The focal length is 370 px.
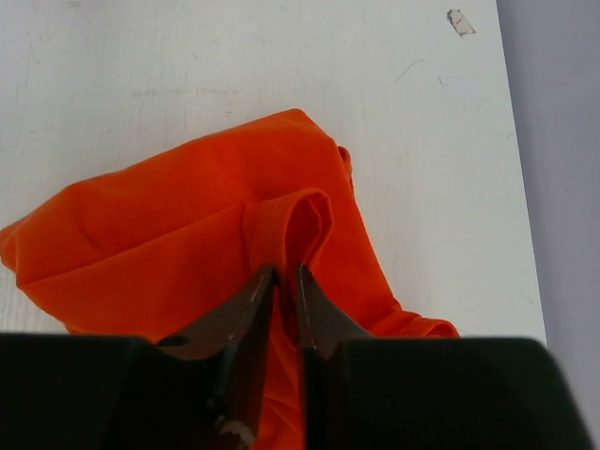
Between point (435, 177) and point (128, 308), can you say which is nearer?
point (128, 308)

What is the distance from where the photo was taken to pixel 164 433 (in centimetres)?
4.3

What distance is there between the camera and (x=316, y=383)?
0.05 meters

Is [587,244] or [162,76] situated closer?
[162,76]

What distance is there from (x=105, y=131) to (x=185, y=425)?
0.21m

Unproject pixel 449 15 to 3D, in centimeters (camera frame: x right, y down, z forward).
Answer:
(13.5, -18.8, 33.6)

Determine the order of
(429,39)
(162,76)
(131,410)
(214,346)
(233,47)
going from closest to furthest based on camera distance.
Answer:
1. (131,410)
2. (214,346)
3. (162,76)
4. (233,47)
5. (429,39)

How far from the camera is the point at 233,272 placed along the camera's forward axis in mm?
174

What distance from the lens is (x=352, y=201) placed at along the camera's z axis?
0.20 metres

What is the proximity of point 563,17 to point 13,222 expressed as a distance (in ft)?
1.38

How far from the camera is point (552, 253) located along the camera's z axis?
314mm

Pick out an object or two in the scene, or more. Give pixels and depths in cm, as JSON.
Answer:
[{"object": "small white scrap", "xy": [460, 21], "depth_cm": 34.0}, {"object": "t-shirt", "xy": [299, 217], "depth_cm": 17.3}]

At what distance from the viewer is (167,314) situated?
158mm

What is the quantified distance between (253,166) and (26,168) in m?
0.12

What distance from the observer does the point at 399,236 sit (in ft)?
0.90

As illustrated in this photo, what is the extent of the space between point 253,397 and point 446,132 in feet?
0.92

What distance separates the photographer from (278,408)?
0.575 ft

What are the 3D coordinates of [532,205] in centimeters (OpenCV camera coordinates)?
(20.8, -1.8, 33.1)
